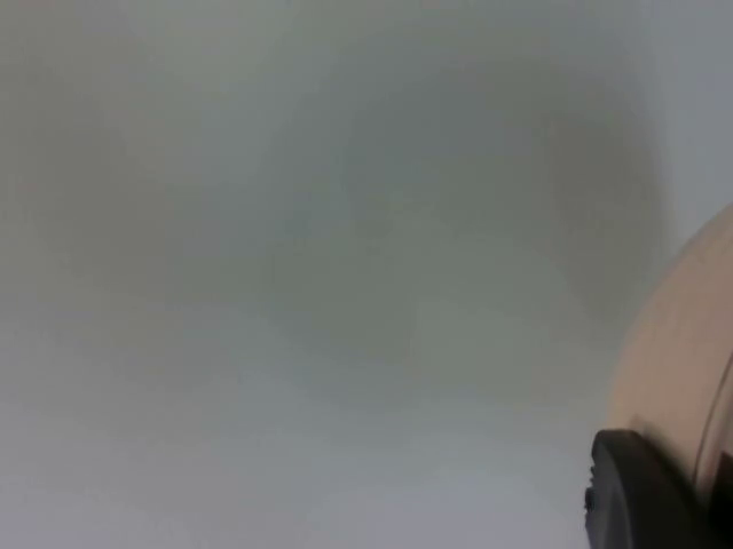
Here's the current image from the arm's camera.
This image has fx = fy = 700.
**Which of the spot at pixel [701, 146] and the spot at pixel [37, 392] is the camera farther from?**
spot at pixel [701, 146]

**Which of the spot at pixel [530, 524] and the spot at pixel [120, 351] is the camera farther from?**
spot at pixel [530, 524]

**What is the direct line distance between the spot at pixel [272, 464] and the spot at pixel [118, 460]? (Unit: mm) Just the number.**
48

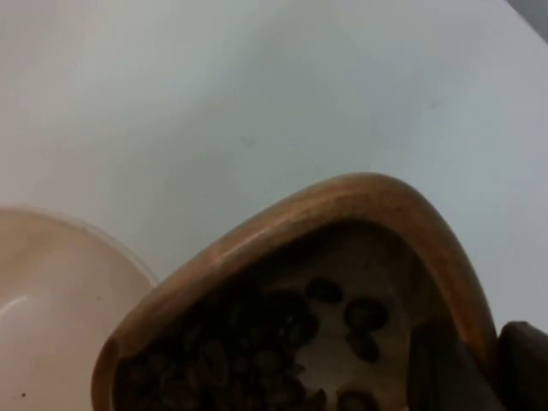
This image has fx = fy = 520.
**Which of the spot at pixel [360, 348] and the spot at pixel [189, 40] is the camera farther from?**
spot at pixel [189, 40]

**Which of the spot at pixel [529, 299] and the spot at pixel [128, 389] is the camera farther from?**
spot at pixel [529, 299]

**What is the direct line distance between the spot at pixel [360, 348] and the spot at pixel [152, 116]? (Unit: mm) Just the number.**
266

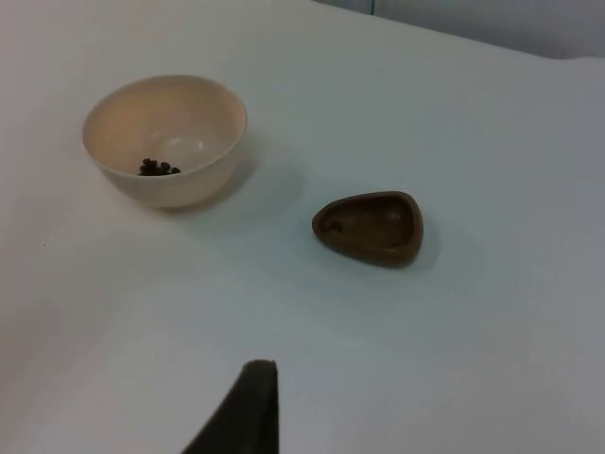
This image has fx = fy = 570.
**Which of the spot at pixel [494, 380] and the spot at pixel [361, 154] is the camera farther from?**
spot at pixel [361, 154]

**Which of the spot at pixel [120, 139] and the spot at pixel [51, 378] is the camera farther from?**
spot at pixel [120, 139]

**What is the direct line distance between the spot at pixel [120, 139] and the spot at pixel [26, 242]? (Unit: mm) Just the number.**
127

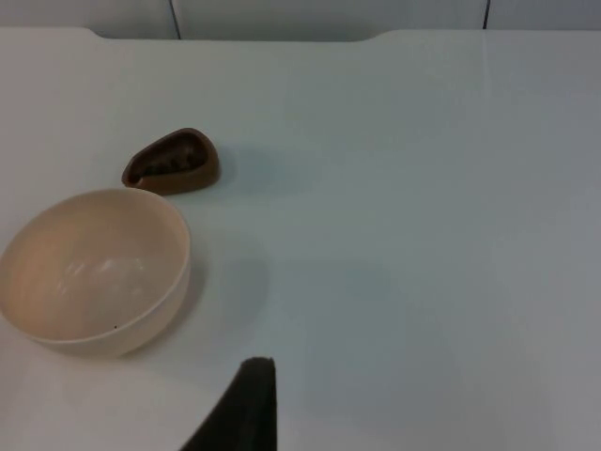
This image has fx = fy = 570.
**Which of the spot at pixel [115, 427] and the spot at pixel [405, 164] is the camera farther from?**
spot at pixel [405, 164]

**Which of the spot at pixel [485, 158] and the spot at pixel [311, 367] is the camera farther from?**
spot at pixel [485, 158]

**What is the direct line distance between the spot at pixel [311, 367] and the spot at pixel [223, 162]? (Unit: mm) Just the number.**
254

